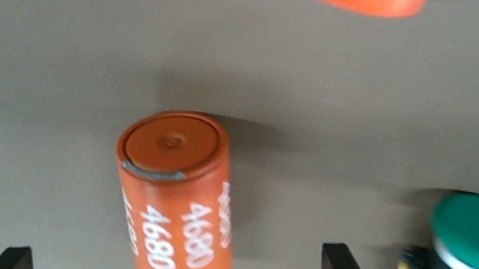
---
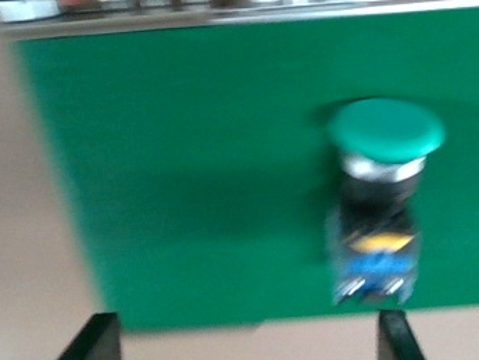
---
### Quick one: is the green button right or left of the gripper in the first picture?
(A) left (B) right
(B) right

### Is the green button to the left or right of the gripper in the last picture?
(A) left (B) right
(B) right

